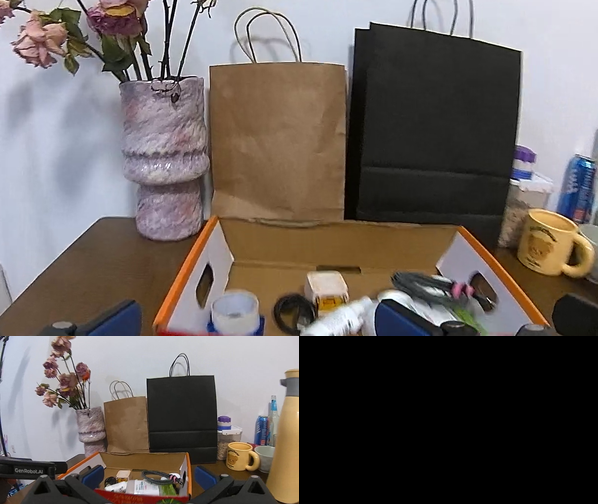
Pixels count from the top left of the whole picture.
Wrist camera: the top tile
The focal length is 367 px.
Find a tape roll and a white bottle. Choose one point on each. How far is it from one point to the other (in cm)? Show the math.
Tape roll: pixel (236, 311), depth ≈ 32.7 cm
White bottle: pixel (338, 318), depth ≈ 33.6 cm
Offset in the image plane ≈ 9.8 cm
Depth offset = 33.6 - 32.7 = 0.9 cm
Total distance = sqrt(offset in the image plane^2 + depth offset^2) = sqrt(9.8^2 + 0.9^2) = 9.8 cm
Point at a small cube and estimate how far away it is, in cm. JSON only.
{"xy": [326, 289], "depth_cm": 37.8}
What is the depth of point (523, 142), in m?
0.568
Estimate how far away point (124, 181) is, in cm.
64.9
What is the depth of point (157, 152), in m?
0.488
